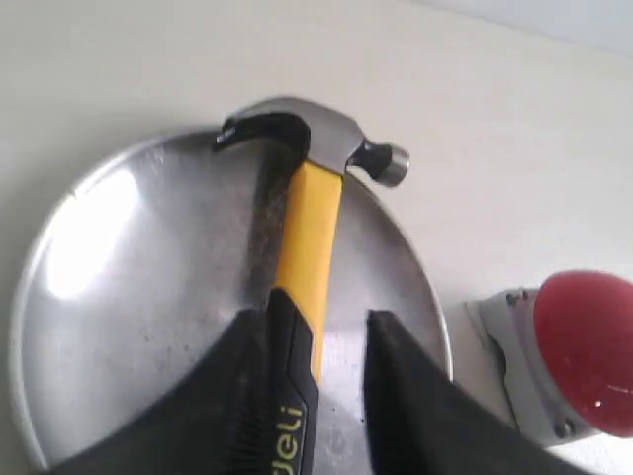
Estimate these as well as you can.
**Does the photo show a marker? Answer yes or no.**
No

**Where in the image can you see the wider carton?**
The camera can't see the wider carton from here.

**How far is the hammer at column 308, row 213 from me, looking through this camera? In millimeters, please.**
Its depth is about 220 millimetres.

